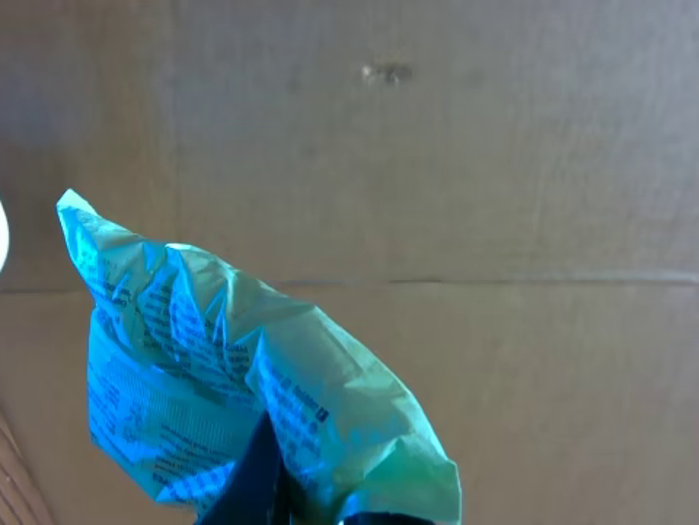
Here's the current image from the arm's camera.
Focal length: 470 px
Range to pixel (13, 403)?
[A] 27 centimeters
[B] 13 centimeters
A
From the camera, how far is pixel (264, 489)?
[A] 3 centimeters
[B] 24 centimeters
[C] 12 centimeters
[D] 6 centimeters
D
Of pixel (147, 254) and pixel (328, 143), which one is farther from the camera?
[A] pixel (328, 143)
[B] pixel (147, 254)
A
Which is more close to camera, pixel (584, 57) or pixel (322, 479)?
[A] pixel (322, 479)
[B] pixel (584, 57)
A
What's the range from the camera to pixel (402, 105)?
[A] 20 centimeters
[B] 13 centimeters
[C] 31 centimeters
A
